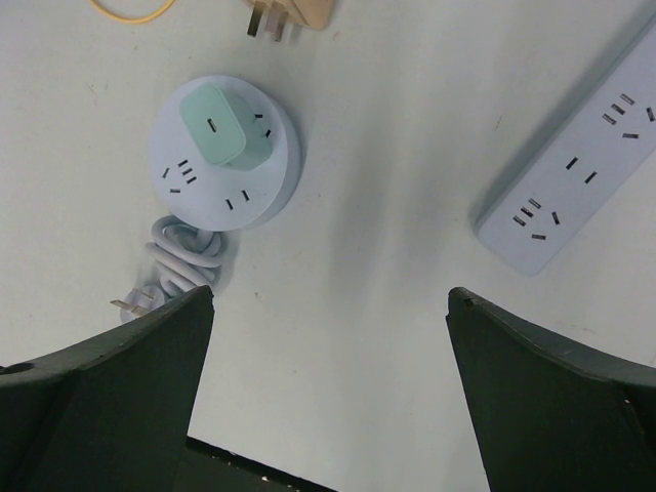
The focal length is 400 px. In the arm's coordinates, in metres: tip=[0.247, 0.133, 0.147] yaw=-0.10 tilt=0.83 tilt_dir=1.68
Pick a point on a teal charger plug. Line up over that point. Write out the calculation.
Teal charger plug: pixel (223, 127)
Where the gripper would land: (372, 257)
Gap right in the picture ≈ -0.070 m
Gap up in the picture ≈ 0.075 m
Picture right, in the arm's axes = (cos(yaw), sin(yaw)) = (cos(-0.10), sin(-0.10)) = (0.995, -0.100)
Picture up, in the arm's axes = (-sin(yaw), cos(yaw)) = (0.100, 0.995)
Move = gap right · picture right + gap up · picture up = -0.070 · (0.995, -0.100) + 0.075 · (0.100, 0.995) = (-0.062, 0.082) m
Goal = tip + move = (0.247, 0.133) + (-0.062, 0.082) = (0.185, 0.215) m
Length of the move = √((-0.062)² + 0.082²) = 0.103 m
Lined up before moving (within 0.02 m)? 0.103 ≥ 0.02, so no
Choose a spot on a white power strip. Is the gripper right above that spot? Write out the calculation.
White power strip: pixel (607, 138)
Where the gripper would land: (372, 257)
Gap right in the picture ≈ 0.131 m
Gap up in the picture ≈ 0.069 m
Picture right, in the arm's axes = (cos(yaw), sin(yaw)) = (cos(-0.10), sin(-0.10)) = (0.995, -0.100)
Picture up, in the arm's axes = (-sin(yaw), cos(yaw)) = (0.100, 0.995)
Move = gap right · picture right + gap up · picture up = 0.131 · (0.995, -0.100) + 0.069 · (0.100, 0.995) = (0.137, 0.056) m
Goal = tip + move = (0.247, 0.133) + (0.137, 0.056) = (0.384, 0.189) m
Length of the move = √(0.137² + 0.056²) = 0.148 m
Lined up (within 0.02 m)? 0.148 ≥ 0.02, so no
